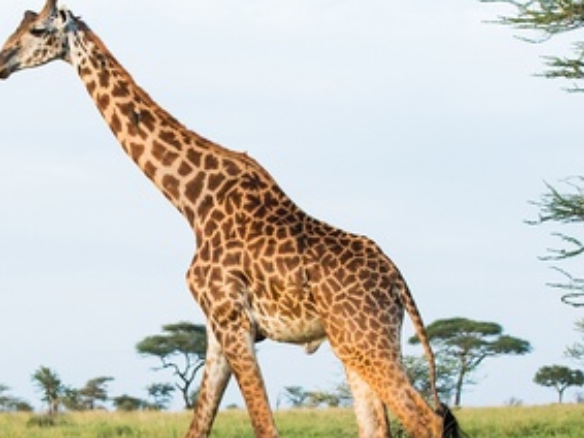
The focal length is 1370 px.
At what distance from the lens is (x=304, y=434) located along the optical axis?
2268 centimetres

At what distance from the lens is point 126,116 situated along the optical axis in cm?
922

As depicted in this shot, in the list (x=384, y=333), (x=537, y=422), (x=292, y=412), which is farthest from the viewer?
(x=292, y=412)

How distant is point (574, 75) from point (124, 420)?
14.1 m

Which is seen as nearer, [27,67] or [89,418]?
[27,67]

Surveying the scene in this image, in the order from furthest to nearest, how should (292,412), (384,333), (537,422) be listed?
1. (292,412)
2. (537,422)
3. (384,333)

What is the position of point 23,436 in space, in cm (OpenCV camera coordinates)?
(-417, 340, 2108)

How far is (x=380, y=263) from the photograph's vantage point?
321 inches

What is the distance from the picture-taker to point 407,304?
8.25 m

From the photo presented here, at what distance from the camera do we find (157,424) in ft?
77.2

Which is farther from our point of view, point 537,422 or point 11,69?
point 537,422

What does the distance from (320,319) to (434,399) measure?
1072mm

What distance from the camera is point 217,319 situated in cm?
820

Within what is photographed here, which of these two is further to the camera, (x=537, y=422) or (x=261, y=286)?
(x=537, y=422)

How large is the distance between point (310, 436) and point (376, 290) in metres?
14.5

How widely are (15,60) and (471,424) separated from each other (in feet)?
56.6

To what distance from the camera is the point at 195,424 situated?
8.24m

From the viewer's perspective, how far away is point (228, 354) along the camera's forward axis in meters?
8.12

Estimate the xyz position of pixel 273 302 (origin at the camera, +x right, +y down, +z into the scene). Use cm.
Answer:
(-11, 50, 819)

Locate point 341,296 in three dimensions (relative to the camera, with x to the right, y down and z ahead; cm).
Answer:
(28, 45, 800)

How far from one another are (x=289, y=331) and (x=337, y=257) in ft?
1.80

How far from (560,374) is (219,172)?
125 feet

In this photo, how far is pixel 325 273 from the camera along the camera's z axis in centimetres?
805
